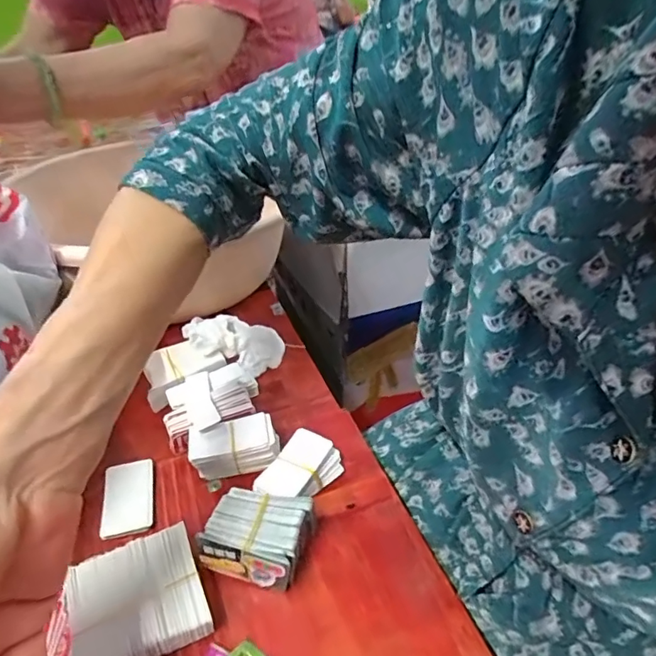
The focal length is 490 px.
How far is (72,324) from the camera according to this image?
22.4cm

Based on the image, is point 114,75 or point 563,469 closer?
point 563,469

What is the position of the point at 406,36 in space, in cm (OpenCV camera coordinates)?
(3.5, -12.9, 21.9)

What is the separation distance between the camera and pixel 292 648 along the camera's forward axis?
0.271 metres

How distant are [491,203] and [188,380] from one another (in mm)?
299

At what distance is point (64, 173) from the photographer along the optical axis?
2.000 feet

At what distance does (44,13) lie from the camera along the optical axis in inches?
29.75

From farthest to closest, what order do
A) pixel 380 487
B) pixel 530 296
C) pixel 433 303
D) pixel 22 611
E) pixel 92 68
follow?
pixel 92 68 > pixel 380 487 > pixel 433 303 > pixel 22 611 > pixel 530 296

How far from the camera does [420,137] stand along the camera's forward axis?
0.238 m

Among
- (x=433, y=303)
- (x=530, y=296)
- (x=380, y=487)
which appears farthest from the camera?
(x=380, y=487)

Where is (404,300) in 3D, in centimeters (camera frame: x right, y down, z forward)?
(11.6, -4.1, 74.3)

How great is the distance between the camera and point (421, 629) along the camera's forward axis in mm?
276

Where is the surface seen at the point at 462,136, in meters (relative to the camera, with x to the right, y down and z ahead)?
(0.060, -0.086, 0.222)

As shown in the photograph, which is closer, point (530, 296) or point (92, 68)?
point (530, 296)

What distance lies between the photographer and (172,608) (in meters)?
0.272

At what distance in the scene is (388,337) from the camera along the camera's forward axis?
0.781 m

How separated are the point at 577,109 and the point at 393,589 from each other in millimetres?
264

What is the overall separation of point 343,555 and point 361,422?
538 mm

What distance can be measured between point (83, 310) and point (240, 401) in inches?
7.29

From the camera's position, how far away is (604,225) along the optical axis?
0.154 metres

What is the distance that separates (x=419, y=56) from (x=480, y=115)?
0.132 feet

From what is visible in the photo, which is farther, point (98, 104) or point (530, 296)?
point (98, 104)

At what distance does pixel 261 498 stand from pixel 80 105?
0.496 metres
